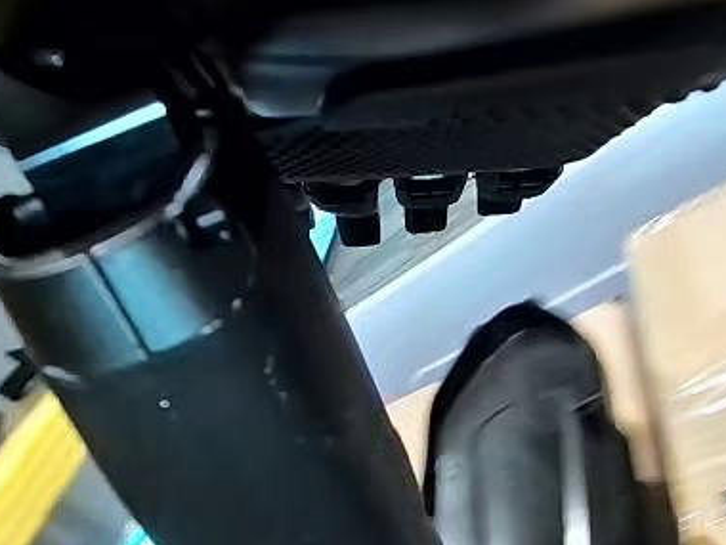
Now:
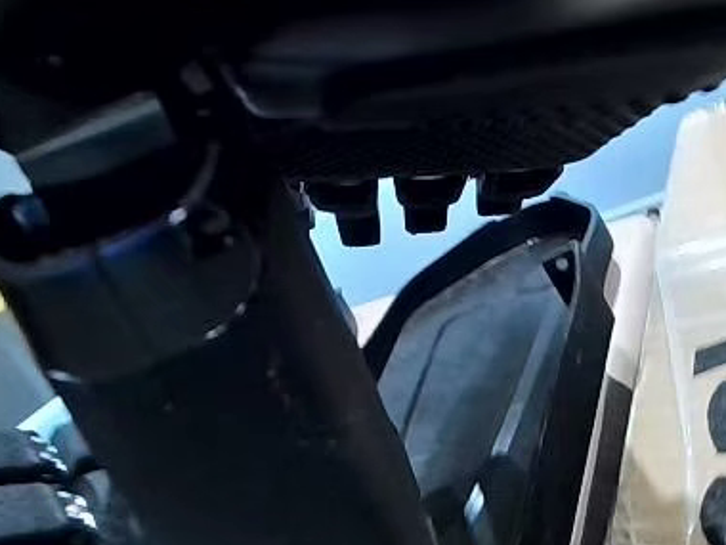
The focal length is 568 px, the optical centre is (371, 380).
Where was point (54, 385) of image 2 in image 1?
on the gripper
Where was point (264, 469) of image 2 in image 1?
on the gripper
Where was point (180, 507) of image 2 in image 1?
on the gripper
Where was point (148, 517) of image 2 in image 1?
on the gripper
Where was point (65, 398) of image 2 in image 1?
on the gripper
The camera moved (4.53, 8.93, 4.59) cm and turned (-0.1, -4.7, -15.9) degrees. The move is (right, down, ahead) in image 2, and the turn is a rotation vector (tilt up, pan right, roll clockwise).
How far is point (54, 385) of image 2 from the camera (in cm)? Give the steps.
Match in image 1: it moves with the camera, so can't triangulate
Depth: about 6.0 cm
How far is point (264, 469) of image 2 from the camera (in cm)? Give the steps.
Match in image 1: it moves with the camera, so can't triangulate
Depth: about 6.5 cm
